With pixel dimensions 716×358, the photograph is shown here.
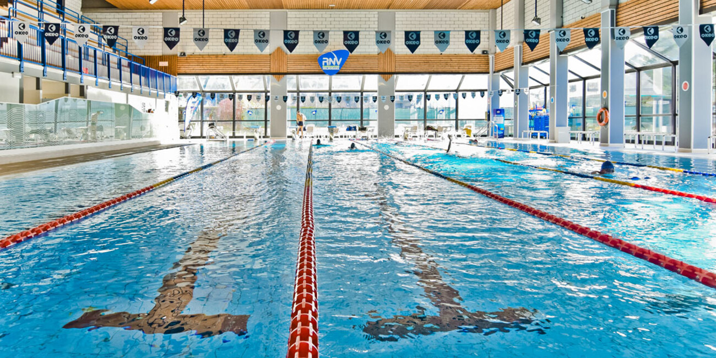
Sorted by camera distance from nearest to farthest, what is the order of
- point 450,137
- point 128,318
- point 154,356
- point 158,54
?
point 154,356 → point 128,318 → point 450,137 → point 158,54

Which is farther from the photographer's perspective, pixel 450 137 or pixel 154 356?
pixel 450 137

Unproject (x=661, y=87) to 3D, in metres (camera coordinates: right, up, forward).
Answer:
(9.31, 2.79, 15.38)

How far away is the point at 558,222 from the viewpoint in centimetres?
411

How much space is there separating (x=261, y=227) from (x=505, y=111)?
23.3 meters

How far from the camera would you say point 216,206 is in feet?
16.2

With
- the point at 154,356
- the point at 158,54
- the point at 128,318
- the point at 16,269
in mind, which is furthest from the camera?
the point at 158,54

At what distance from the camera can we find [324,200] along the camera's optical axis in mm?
5336

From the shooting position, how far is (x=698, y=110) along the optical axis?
11148 millimetres

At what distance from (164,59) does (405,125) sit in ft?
40.2

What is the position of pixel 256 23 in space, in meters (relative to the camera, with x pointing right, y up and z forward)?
(-4.76, 7.33, 23.66)

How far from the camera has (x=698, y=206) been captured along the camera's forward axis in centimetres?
486

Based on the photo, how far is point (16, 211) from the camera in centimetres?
447

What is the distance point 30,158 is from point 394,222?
32.9 feet

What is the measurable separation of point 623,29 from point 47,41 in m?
14.5

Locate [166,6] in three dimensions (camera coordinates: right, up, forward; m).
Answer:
(-8.72, 7.84, 22.86)

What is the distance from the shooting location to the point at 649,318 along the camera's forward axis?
208 centimetres

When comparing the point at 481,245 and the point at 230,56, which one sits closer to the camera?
the point at 481,245

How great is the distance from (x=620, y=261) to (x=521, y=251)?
1.84 ft

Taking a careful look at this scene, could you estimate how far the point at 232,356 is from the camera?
1773 millimetres

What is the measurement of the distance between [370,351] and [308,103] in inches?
980

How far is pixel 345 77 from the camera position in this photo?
1009 inches

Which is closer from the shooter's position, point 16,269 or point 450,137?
point 16,269
